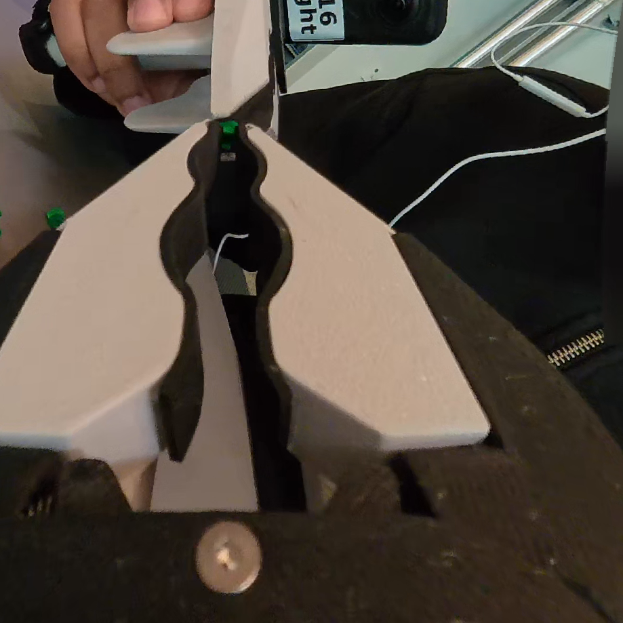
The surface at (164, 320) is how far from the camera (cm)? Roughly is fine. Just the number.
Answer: 8
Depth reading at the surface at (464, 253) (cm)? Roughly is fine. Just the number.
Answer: 34
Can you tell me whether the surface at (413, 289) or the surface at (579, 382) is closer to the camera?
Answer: surface at (413, 289)
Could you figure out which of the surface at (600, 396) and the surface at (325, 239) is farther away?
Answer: surface at (600, 396)
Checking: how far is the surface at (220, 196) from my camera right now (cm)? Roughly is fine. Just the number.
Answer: 31
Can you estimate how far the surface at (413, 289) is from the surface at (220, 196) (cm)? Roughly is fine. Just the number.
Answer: 24
